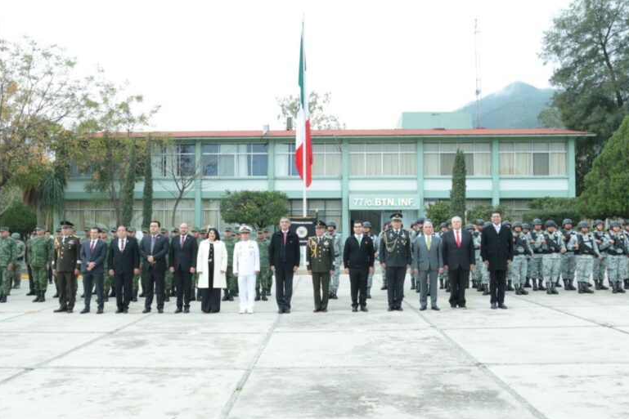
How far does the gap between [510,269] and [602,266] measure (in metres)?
2.46

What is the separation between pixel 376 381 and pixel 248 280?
663cm

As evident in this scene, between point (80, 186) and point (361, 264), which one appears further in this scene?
point (80, 186)

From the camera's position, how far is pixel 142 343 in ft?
29.8

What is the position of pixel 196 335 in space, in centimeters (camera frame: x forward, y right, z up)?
(984, -174, -186)

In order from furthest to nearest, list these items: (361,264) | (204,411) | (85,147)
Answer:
1. (85,147)
2. (361,264)
3. (204,411)

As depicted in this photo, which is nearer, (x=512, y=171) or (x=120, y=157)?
(x=120, y=157)

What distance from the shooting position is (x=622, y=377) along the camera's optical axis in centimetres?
664

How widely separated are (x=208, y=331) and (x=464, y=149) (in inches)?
1363

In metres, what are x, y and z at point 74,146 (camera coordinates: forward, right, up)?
(24.91, -8.96, 2.36)

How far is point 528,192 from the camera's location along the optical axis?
42.6 metres

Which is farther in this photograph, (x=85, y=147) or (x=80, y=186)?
(x=80, y=186)

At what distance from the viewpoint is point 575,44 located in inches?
1958

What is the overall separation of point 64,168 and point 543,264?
19.2 meters

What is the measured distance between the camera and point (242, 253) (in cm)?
1292

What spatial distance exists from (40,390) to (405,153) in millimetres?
37718

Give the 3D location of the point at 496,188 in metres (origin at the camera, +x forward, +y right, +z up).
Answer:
(42.14, 11.23, 1.30)

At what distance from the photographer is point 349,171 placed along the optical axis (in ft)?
139

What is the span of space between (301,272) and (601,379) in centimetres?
2305

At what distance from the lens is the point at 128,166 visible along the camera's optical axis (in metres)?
38.9

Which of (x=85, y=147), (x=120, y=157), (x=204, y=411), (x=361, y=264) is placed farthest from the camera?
(x=120, y=157)

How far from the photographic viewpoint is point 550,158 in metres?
43.1

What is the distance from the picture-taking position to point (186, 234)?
43.6ft
